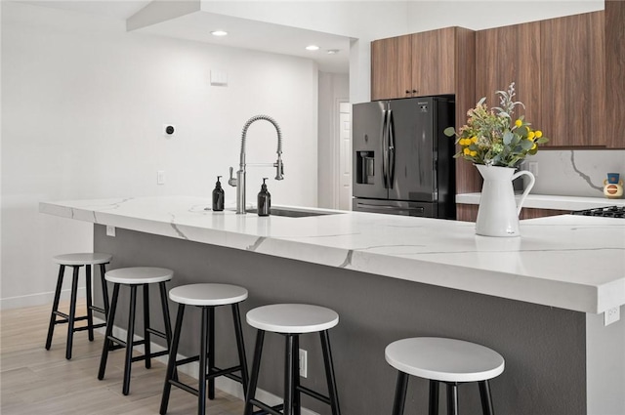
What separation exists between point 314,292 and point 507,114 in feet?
3.40

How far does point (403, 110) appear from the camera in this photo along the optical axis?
482 cm

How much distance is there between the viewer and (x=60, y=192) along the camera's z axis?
495 cm

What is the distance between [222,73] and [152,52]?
71 centimetres

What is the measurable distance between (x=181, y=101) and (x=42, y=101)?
3.99ft

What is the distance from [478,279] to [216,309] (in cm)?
181

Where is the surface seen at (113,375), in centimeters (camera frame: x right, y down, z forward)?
(-105, 89, 327)

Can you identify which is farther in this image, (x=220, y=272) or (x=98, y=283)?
(x=98, y=283)

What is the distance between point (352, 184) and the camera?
17.3 feet

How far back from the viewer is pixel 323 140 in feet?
24.3

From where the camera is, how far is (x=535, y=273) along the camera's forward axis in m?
1.49

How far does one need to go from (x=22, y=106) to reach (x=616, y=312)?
442 cm

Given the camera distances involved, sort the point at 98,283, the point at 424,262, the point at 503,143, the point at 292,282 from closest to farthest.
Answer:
the point at 424,262 → the point at 503,143 → the point at 292,282 → the point at 98,283

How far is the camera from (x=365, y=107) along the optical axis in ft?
16.8

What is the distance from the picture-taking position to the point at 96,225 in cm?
421

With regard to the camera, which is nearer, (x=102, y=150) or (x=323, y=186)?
(x=102, y=150)

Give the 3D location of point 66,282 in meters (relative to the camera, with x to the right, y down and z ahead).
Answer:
(-2.02, 0.62, 5.07)

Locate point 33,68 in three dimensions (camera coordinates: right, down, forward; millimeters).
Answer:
(-2157, -1073, 4766)

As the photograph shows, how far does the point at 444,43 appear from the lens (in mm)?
4715

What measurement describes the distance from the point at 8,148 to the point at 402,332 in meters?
3.72

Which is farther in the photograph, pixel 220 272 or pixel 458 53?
pixel 458 53

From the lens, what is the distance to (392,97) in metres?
5.16

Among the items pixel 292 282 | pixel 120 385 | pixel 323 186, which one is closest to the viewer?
pixel 292 282
